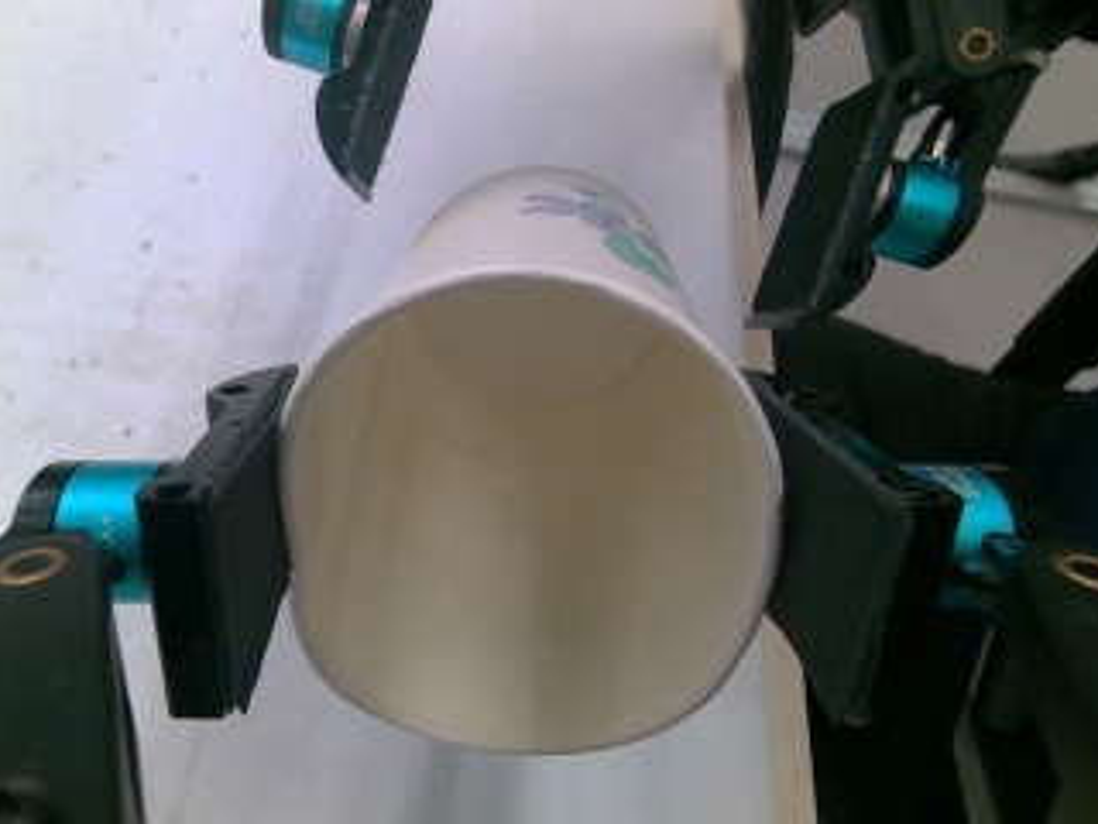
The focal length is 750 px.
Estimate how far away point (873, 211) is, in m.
0.125
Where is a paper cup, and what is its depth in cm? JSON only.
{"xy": [530, 472], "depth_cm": 13.8}
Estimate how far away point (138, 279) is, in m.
0.240
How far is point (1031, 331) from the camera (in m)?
0.457
